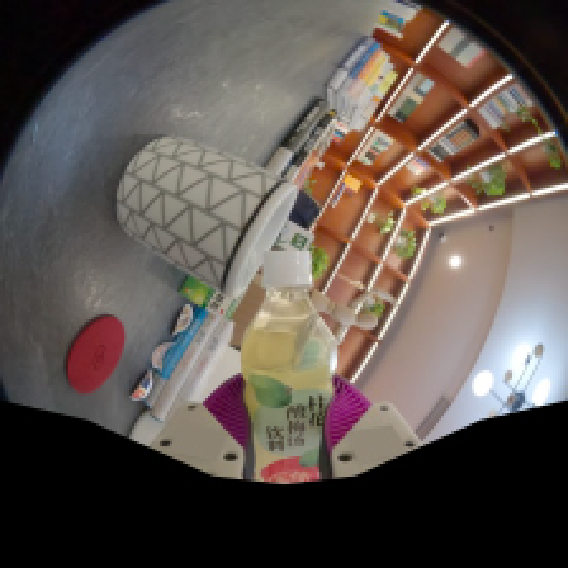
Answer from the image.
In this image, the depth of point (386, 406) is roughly 0.09 m.
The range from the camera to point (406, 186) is 2.20 m.
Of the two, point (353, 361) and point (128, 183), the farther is point (353, 361).
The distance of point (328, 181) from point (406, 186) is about 0.99 m.
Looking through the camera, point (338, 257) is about 2.46 m away.
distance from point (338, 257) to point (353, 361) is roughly 1.28 m
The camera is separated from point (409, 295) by 2.36 m.
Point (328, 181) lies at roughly 2.44 m from the camera.
